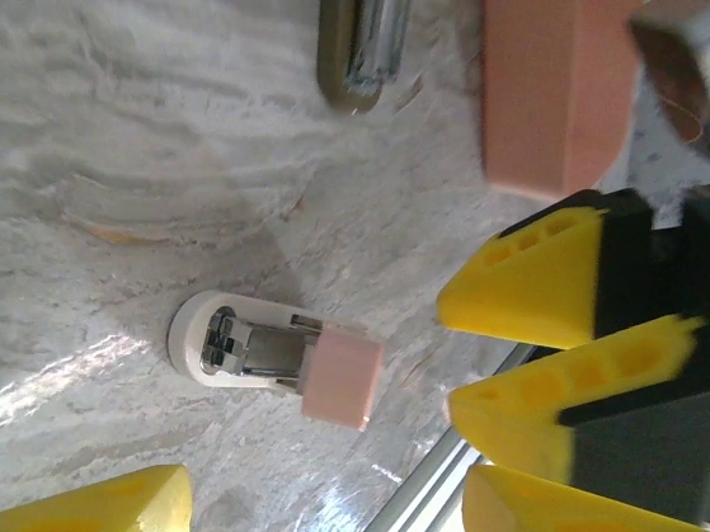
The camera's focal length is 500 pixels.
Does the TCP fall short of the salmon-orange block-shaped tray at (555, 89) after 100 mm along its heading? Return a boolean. True
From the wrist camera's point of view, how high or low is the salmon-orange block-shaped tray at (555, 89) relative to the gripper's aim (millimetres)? 64 mm up
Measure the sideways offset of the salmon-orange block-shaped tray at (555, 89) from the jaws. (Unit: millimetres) 103 mm right
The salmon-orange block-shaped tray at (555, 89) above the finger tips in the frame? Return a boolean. True
